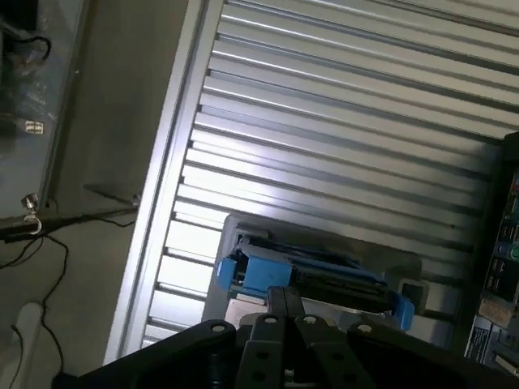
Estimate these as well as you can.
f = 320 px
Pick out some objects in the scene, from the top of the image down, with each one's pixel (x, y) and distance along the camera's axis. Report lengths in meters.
1. black cable: [47, 42]; 1.015 m
2. white power strip: [16, 366]; 1.188 m

